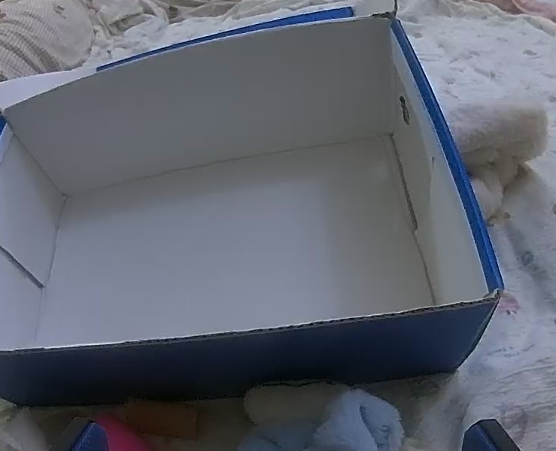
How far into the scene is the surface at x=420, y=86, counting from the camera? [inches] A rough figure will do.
10 inches
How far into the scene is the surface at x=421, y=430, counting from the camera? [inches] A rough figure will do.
10 inches
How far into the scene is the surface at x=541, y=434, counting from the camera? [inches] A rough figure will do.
9 inches
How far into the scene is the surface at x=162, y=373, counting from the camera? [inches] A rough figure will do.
9 inches
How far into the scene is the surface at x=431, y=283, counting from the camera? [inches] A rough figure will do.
12 inches
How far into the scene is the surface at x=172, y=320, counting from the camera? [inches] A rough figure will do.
13 inches
